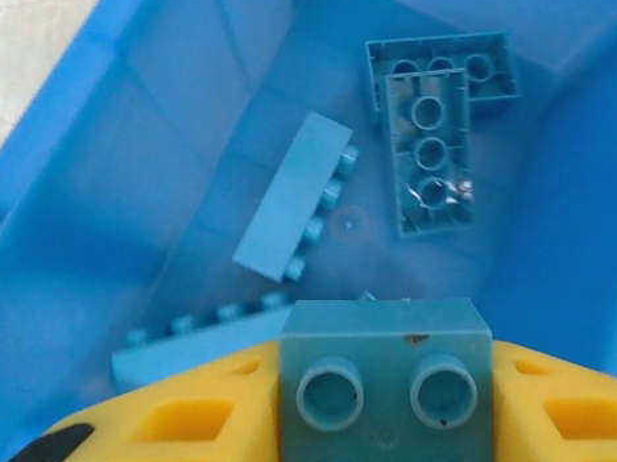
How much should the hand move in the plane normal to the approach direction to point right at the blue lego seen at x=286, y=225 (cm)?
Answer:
The sideways and vertical offset from the gripper's axis to the blue lego seen at x=286, y=225 is 3.6 cm left and 2.8 cm down.
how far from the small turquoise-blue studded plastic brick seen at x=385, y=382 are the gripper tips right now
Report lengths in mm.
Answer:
The small turquoise-blue studded plastic brick seen at x=385, y=382 sits 18 mm from the gripper's fingertips.
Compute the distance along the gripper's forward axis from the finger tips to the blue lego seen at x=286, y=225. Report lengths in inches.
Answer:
Along the gripper's pointing direction, the blue lego seen at x=286, y=225 lies ahead of the fingertips by 3.7 in.
